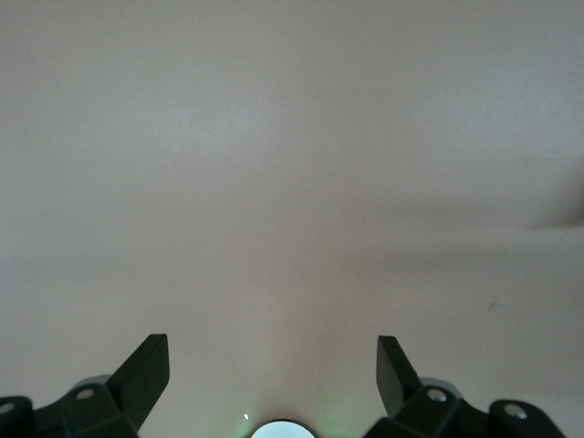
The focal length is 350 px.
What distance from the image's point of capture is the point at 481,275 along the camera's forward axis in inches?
24.46

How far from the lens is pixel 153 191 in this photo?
0.627 meters

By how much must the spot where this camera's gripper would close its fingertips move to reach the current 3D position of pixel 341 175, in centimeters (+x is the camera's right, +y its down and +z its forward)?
(9.0, -14.3, 43.9)

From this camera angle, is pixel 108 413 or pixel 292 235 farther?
pixel 292 235

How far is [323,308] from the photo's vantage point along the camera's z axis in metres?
0.649

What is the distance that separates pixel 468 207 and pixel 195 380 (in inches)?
23.73

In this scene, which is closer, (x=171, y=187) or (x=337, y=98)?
(x=337, y=98)

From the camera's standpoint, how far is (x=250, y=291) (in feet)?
2.137

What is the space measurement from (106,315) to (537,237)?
801 millimetres

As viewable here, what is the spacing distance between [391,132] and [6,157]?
0.681 meters

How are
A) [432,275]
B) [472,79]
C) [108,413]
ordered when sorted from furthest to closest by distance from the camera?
[432,275], [472,79], [108,413]

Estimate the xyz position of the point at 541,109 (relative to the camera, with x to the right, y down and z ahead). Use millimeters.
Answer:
(398, -184, 566)

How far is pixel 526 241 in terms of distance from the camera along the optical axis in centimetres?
60.6

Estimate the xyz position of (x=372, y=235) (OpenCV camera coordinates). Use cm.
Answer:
(13.6, 2.3, 61.9)

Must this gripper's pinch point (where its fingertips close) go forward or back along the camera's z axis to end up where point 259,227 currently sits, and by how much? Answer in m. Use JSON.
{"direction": "forward", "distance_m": 0.464}

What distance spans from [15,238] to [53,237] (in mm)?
74

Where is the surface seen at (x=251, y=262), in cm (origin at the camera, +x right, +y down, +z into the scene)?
(-7.9, 7.1, 64.1)

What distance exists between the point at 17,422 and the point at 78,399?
0.014 metres

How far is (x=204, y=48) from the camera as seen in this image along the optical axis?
57.8 cm

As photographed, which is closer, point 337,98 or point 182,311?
point 337,98

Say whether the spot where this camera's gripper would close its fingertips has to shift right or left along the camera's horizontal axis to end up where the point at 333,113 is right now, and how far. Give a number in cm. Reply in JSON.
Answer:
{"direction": "right", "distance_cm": 7.4}

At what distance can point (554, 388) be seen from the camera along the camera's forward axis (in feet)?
2.139

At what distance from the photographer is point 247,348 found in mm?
674

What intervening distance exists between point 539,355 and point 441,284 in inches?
9.09

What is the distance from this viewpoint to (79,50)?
0.589m

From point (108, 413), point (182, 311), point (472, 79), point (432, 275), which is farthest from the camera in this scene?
point (182, 311)

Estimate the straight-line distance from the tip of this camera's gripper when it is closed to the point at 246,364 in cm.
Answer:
56.3
